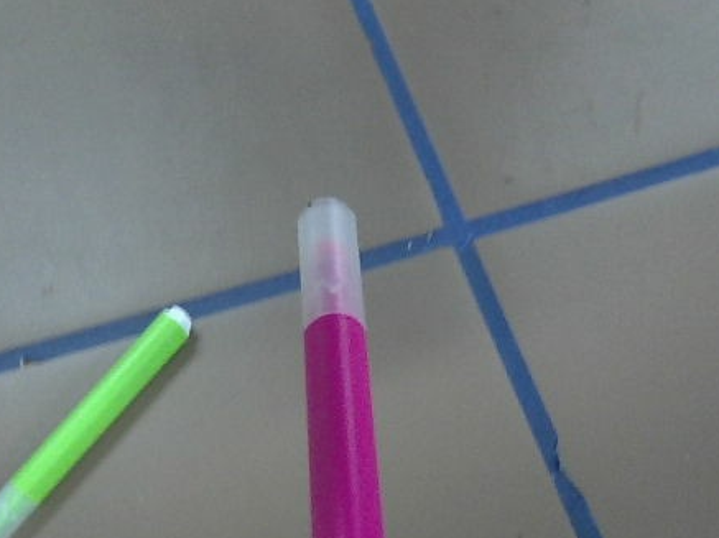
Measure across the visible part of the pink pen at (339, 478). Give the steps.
True size ≈ 1.4 cm
Opposite edges: (309, 480), (377, 476)
Size in pixels = √((377 − 309)² + (480 − 476)²) = 68 px
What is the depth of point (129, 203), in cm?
36.1
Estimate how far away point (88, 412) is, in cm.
31.1
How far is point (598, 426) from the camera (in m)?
0.323
